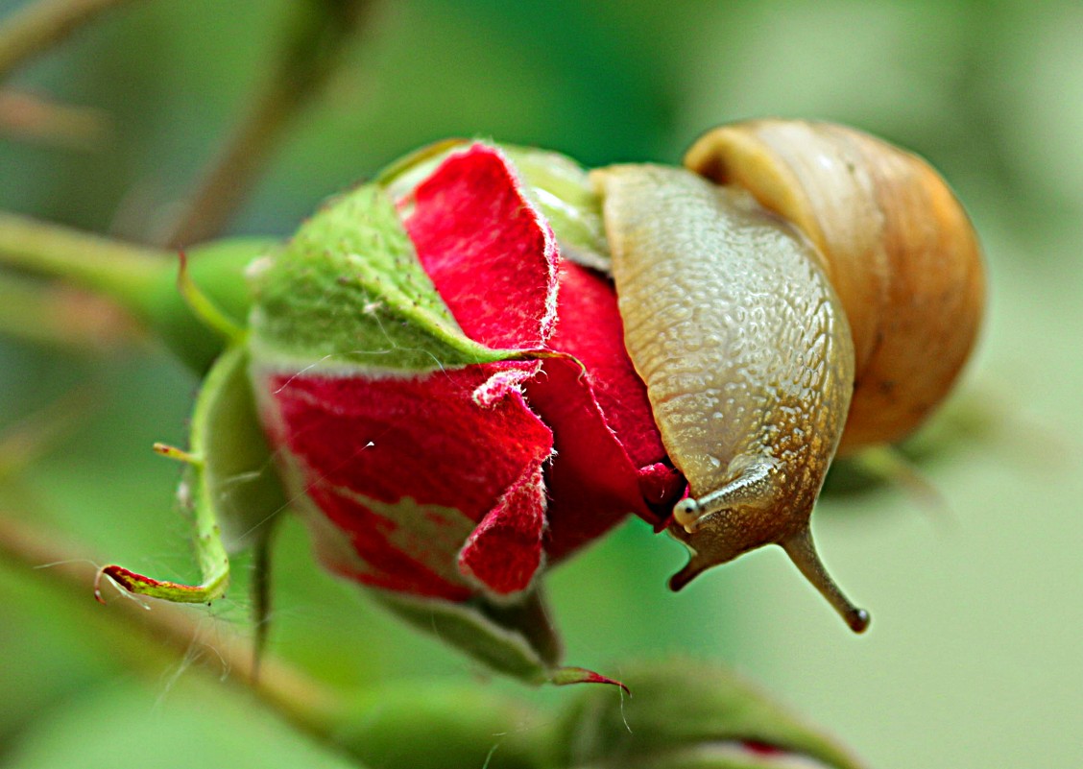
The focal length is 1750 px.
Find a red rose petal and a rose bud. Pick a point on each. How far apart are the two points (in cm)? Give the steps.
Red rose petal: pixel (413, 465), depth ≈ 7.7 cm
Rose bud: pixel (443, 399), depth ≈ 7.5 cm
Difference across the image ≈ 0.3 cm
Depth difference = 7.7 − 7.5 = 0.2 cm
Straight-line distance = √(difference across the image² + depth difference²) = √(0.3² + 0.2²) = 0.4 cm
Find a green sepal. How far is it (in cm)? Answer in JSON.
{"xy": [355, 295], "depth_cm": 7.8}
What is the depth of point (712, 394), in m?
0.071
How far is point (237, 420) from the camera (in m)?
0.084
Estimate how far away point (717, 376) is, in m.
0.071
